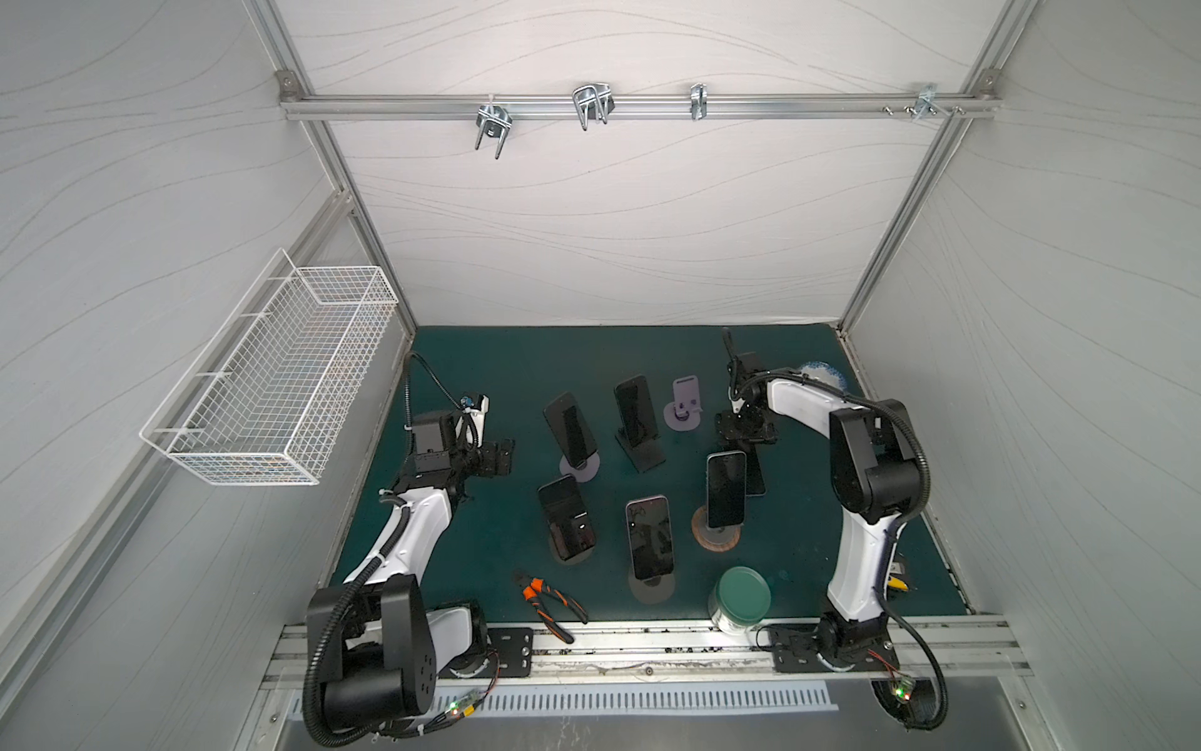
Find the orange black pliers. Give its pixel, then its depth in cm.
(534, 588), 81.1 cm
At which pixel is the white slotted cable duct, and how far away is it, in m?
(764, 696), 0.721 m
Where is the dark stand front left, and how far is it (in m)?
(582, 556), 0.826 m
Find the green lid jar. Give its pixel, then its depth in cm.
(740, 594), 71.4 cm
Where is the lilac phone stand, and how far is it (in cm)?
(684, 413), 100.7 cm
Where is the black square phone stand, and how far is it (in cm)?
(645, 451), 99.3 cm
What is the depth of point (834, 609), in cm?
67.1
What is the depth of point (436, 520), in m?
0.577
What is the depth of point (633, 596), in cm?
80.9
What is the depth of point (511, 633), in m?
0.765
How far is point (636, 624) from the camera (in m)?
0.782
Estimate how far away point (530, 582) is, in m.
0.812
